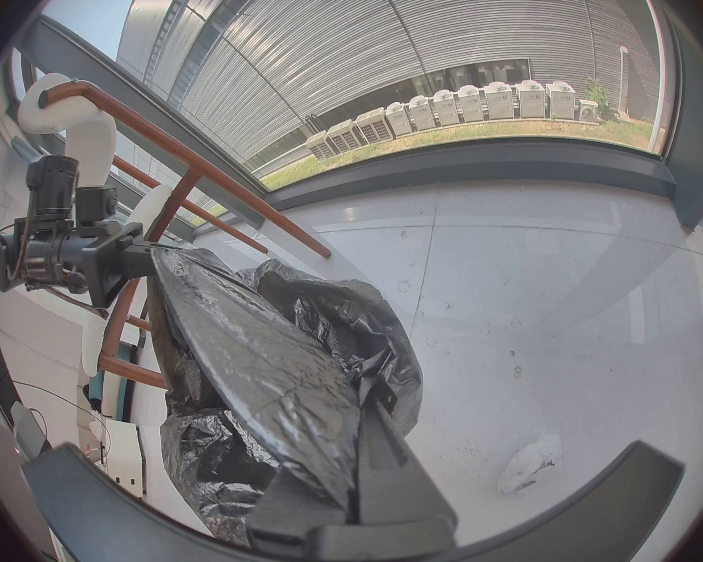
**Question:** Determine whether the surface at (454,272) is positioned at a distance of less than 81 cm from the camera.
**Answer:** yep

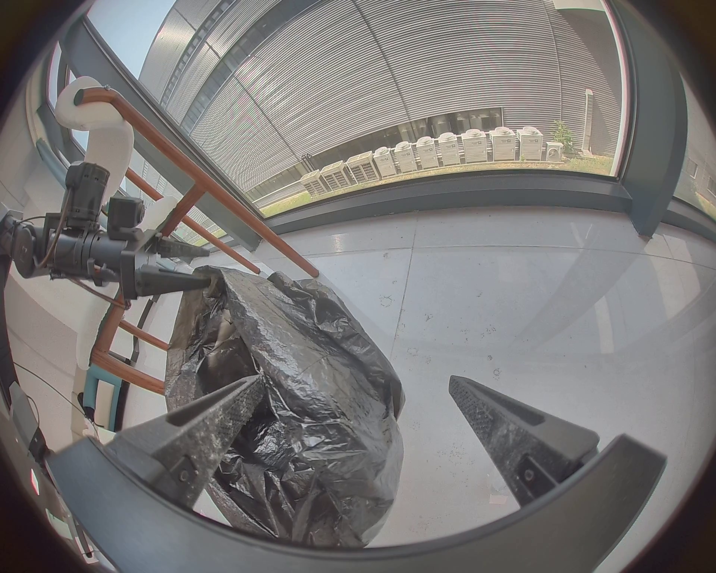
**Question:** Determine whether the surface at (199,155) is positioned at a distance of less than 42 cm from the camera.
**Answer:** nope

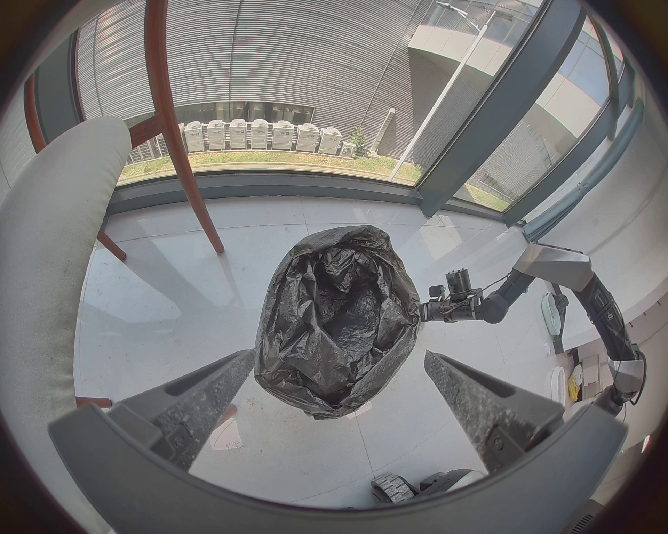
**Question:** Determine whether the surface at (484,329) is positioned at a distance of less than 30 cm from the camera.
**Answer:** nope

